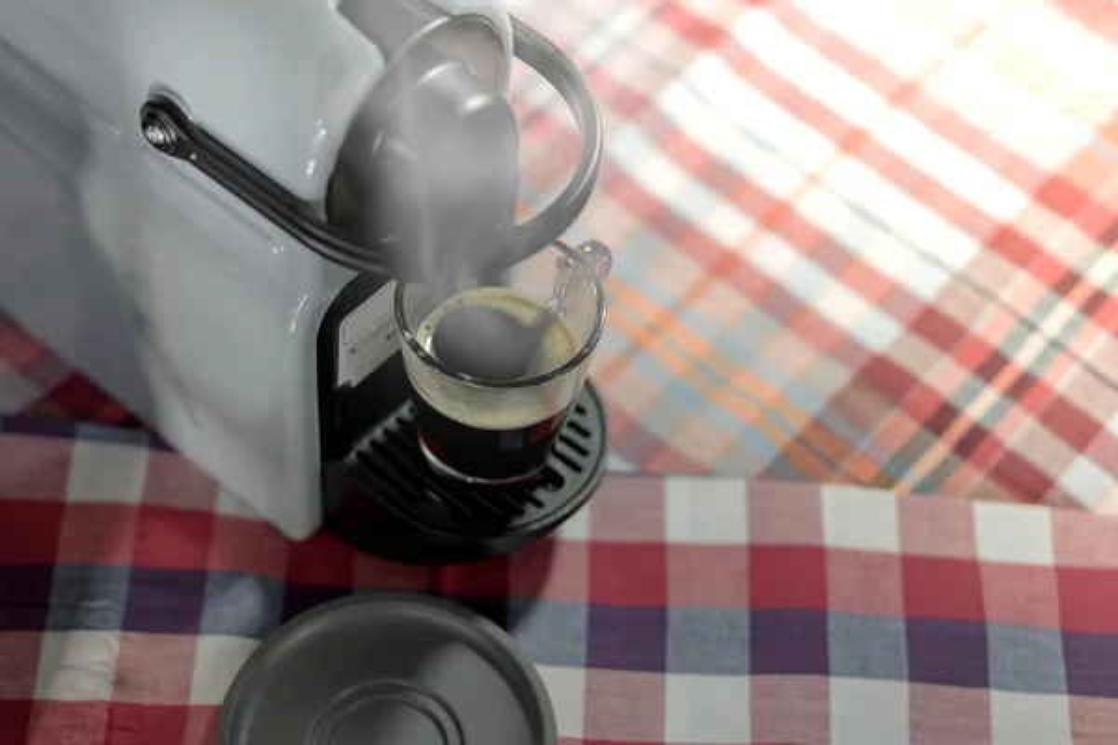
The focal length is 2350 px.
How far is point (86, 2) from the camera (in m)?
0.685
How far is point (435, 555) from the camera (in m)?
0.782
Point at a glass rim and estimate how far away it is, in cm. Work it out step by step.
Pixel: (518, 380)
Endpoints: (412, 351), (604, 317)
Span in pixels = sqrt((604 - 412)**2 + (351 - 317)**2) = 195 px
Physical span ~ 6.0 cm
Depth = focal length * physical span / span in pixels = 2350 * 6.0 / 195 = 72.3 cm
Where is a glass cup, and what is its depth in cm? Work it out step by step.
Pixel: (502, 362)
Endpoints: (433, 468), (591, 241)
Span in pixels = sqrt((591 - 433)**2 + (468 - 241)**2) = 277 px
Physical span ~ 8.7 cm
Depth = focal length * physical span / span in pixels = 2350 * 8.7 / 277 = 73.8 cm
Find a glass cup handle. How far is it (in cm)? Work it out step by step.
Pixel: (565, 270)
Endpoints: (548, 302), (604, 244)
Span in pixels = sqrt((604 - 548)**2 + (302 - 244)**2) = 81 px
Physical span ~ 2.6 cm
Depth = focal length * physical span / span in pixels = 2350 * 2.6 / 81 = 75.4 cm
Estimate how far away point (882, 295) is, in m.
0.879
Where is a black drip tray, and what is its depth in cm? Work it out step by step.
Pixel: (451, 509)
Endpoints: (328, 513), (604, 468)
Span in pixels = sqrt((604 - 328)**2 + (513 - 468)**2) = 280 px
Physical span ~ 9.1 cm
Depth = focal length * physical span / span in pixels = 2350 * 9.1 / 280 = 76.4 cm
